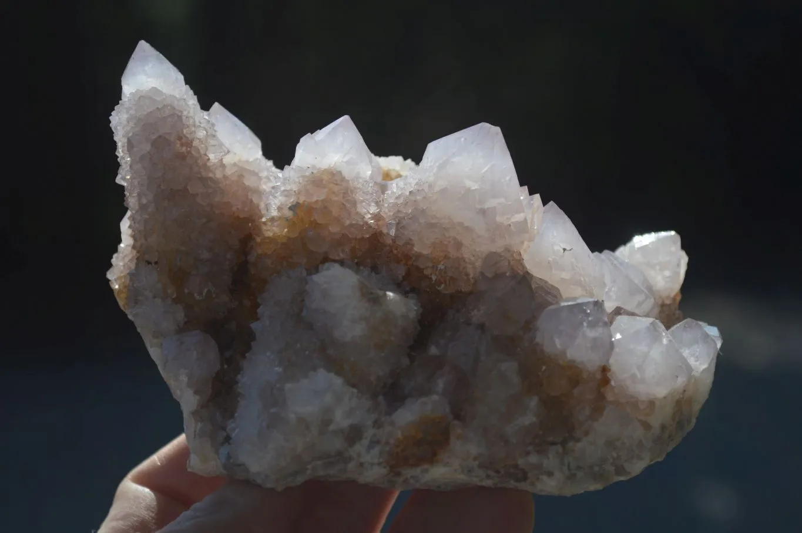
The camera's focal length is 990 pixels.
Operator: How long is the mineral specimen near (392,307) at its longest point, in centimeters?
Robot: Around 11.5 cm, longest side.
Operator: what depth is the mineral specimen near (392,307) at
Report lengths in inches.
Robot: Approximately 7.2 in.
